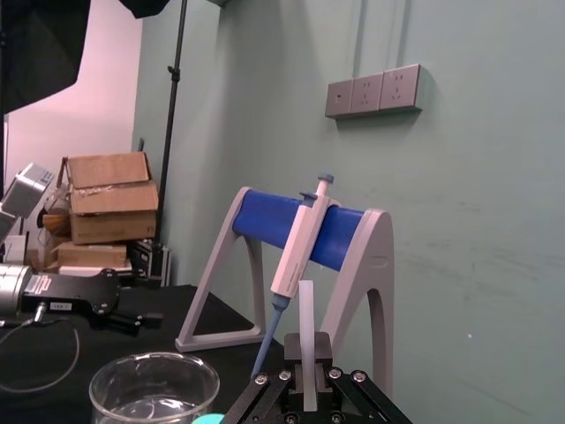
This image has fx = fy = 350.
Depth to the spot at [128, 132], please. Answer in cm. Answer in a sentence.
The spot at [128, 132] has a depth from the camera of 257.8 centimetres.
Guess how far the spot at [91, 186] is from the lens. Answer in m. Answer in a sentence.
The depth of the spot at [91, 186] is 1.711 metres.
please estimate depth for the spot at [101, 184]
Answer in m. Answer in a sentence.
From where the picture was taken, the spot at [101, 184] is about 1.738 metres away.
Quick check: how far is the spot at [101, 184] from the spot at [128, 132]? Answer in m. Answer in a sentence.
Between the spot at [101, 184] and the spot at [128, 132], the distance is 0.994 metres.
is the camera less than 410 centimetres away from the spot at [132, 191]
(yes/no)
yes
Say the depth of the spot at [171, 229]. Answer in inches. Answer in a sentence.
The estimated depth of the spot at [171, 229] from the camera is 72.5 inches.
